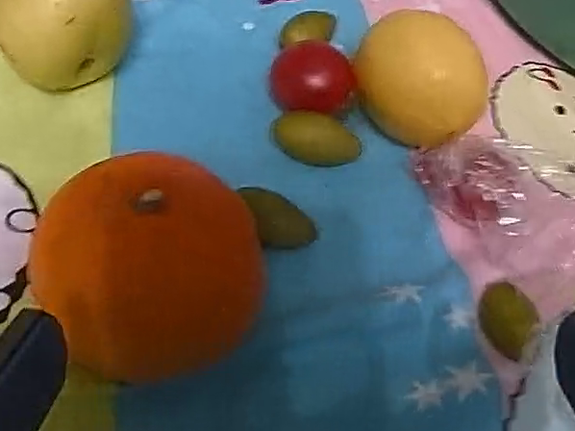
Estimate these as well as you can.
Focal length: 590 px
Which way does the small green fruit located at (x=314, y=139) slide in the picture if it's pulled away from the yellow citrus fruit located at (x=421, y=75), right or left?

left

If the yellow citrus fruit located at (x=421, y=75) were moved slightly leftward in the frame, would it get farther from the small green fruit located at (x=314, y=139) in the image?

no

